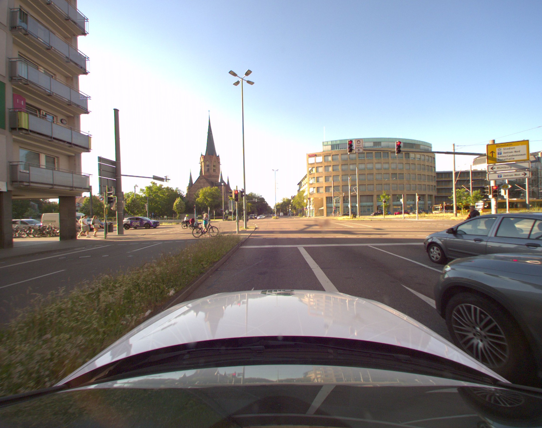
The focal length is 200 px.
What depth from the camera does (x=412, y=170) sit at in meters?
69.2

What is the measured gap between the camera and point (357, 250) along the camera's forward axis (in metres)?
7.93

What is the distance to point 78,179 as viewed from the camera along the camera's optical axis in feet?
45.7

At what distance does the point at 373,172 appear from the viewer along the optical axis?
67.1m

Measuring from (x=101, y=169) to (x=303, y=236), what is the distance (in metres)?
18.5

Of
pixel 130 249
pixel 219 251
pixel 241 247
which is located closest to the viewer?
pixel 219 251

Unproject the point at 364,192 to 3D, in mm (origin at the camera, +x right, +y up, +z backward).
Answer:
(29814, 6570, -66984)

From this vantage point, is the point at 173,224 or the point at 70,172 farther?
the point at 173,224

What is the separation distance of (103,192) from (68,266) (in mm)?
14344

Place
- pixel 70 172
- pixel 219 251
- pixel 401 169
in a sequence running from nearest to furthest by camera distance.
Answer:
pixel 219 251 → pixel 70 172 → pixel 401 169

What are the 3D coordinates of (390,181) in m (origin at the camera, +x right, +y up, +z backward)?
(38.25, 10.13, -67.25)

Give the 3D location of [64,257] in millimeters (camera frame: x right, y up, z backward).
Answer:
(-8765, -1863, -8470)

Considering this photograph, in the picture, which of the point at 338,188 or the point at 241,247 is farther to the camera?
the point at 338,188

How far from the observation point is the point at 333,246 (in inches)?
344

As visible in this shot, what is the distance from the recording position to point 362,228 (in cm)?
1702

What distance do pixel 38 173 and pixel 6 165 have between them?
1.17 m

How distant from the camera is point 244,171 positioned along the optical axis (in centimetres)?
1896

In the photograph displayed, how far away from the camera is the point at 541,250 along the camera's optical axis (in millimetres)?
2308

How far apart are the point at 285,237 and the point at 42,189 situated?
14927 millimetres

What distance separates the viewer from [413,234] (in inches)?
490

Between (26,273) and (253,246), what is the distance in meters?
7.29

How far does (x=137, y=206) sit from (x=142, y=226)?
42.8 meters
